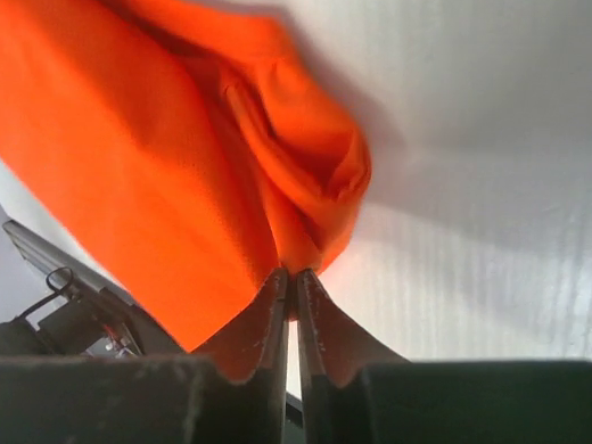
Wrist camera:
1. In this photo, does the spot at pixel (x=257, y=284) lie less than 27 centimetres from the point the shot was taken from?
yes
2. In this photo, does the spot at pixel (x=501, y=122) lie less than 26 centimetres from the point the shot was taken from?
yes
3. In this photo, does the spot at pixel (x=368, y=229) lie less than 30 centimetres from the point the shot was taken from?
yes
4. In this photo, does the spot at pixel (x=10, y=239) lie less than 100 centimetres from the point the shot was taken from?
yes
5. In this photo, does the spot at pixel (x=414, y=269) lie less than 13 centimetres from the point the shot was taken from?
no
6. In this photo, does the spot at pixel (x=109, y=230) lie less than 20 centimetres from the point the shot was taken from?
no
